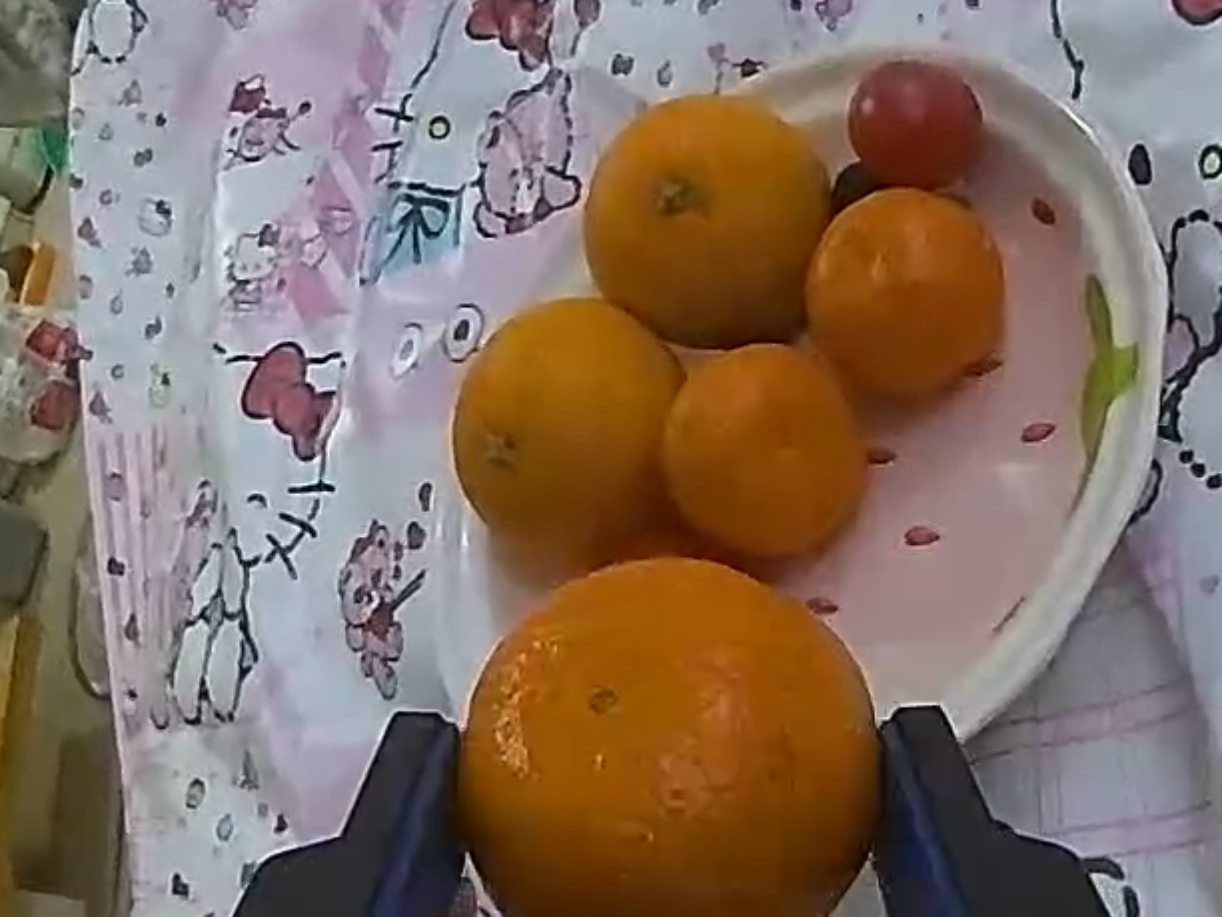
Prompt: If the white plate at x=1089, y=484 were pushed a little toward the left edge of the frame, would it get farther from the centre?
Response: no

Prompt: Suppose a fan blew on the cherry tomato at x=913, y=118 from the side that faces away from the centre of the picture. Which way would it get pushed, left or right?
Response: left

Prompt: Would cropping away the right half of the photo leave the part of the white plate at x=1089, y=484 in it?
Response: no

